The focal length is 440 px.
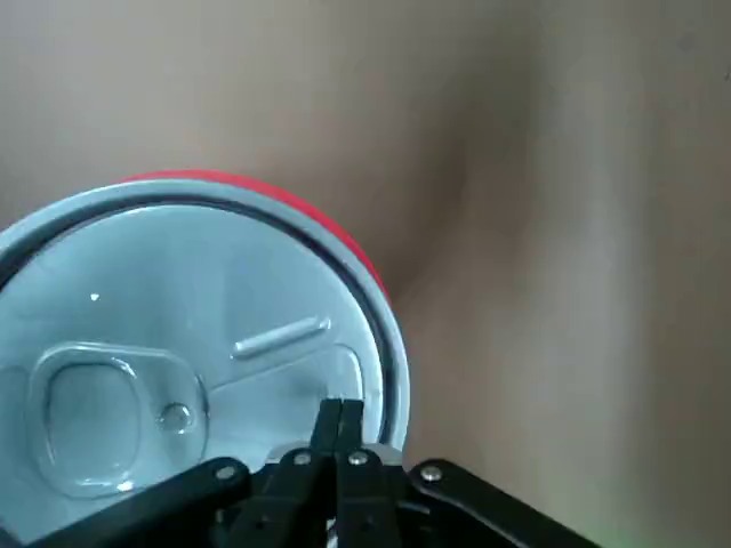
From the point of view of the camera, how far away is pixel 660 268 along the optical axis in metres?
0.431

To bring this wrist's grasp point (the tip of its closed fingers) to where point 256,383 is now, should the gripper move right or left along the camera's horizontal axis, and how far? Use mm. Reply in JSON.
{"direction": "left", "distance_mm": 31}

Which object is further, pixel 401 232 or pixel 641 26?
pixel 641 26

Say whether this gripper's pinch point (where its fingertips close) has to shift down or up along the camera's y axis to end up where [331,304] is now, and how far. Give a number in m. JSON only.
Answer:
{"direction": "up", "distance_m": 0.042}

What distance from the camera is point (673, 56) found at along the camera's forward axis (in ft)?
1.343

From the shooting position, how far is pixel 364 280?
0.505 feet

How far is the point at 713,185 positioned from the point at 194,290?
500 millimetres

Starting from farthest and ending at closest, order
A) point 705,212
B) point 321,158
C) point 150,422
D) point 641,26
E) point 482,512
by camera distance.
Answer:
point 705,212 → point 641,26 → point 321,158 → point 150,422 → point 482,512

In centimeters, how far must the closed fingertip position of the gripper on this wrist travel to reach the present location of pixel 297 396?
1.9

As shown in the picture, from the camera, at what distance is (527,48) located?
38.0 cm

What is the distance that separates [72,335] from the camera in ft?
0.468

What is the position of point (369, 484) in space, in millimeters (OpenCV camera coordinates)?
(0, 45, 97)

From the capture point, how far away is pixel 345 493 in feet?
0.309

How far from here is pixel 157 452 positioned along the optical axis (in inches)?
5.97

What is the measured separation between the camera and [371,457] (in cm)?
10.9

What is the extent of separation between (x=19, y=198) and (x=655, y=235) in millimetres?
540

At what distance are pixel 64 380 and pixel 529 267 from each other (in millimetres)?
361

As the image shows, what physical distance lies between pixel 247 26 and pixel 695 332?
0.505 meters

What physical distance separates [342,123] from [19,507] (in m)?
0.305

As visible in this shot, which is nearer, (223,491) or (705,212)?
(223,491)

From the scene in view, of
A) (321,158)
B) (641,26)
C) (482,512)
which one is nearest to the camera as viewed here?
(482,512)

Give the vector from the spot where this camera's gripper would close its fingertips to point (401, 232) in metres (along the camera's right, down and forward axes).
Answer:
(0.037, -0.091, 0.219)

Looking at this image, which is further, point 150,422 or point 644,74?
point 644,74

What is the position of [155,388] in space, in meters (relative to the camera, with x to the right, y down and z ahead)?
(-0.072, 0.037, 0.149)

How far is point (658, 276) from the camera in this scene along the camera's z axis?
0.432 metres

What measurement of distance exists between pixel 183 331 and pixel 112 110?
0.833 feet

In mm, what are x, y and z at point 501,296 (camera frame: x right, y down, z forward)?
(122, 14, 401)
